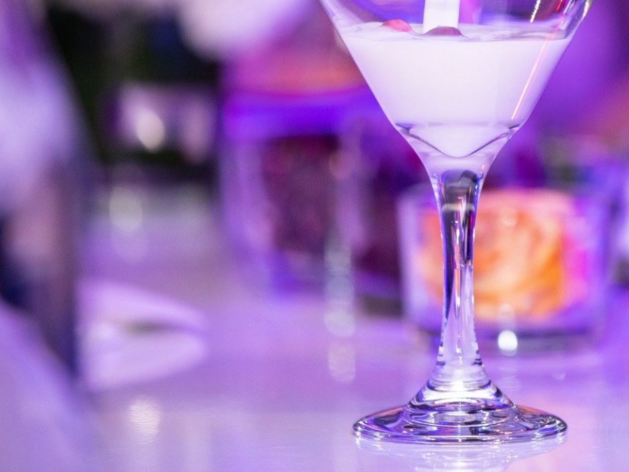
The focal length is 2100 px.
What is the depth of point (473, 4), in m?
0.78
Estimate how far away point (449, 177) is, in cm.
80.7
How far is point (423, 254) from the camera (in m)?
0.94
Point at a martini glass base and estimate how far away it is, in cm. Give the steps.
Pixel: (459, 424)
Edges: (354, 426), (565, 424)
Span in pixels = sqrt((565 - 354)**2 + (426 - 424)**2) = 211 px
Real span ~ 7.9 cm
Depth = focal length * real span / span in pixels = 2100 * 7.9 / 211 = 78.6 cm
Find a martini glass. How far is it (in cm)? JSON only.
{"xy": [457, 137], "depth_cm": 79.8}
